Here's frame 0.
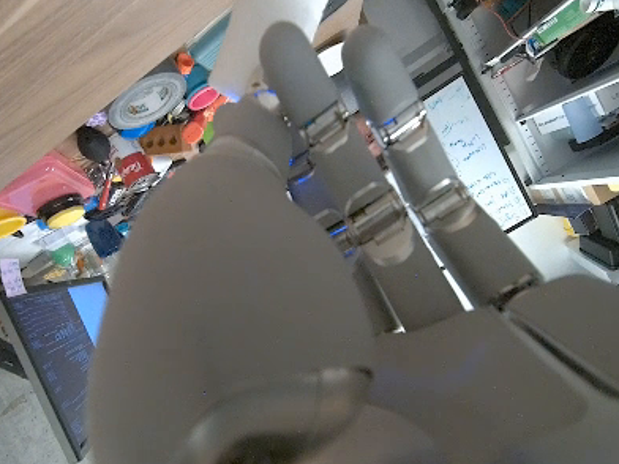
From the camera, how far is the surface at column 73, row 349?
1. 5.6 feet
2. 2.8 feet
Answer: 2
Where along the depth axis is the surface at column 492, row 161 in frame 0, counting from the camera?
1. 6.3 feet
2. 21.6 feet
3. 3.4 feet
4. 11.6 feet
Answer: 1
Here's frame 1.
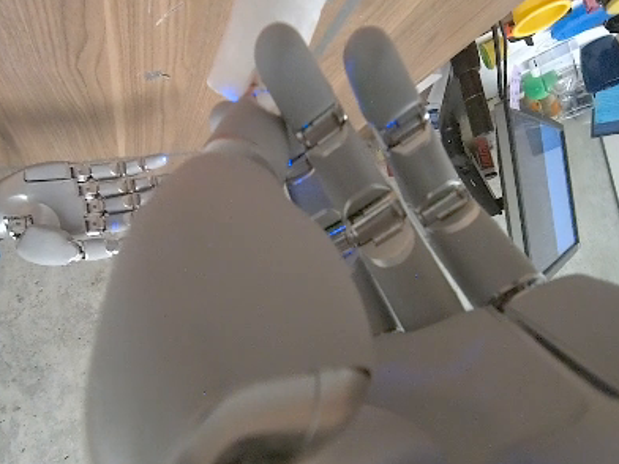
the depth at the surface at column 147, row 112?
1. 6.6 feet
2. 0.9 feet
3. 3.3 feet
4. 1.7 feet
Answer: 4
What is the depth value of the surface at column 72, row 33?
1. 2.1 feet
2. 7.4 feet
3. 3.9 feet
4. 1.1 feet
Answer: 4
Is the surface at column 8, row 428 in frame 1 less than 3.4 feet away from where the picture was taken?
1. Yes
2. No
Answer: 1
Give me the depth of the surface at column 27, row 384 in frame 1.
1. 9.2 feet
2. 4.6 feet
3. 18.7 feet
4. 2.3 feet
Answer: 4
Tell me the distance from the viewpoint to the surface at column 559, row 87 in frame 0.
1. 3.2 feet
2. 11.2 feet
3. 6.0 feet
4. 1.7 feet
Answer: 3
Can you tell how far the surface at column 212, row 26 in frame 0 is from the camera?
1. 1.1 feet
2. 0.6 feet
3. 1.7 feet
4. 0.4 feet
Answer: 3
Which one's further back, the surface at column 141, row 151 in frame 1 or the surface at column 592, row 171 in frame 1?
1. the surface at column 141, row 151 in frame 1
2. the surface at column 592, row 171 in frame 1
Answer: 2
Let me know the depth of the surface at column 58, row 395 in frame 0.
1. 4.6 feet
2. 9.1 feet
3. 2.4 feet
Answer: 3
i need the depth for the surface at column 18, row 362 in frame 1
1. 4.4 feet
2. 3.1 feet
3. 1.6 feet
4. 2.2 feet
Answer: 4
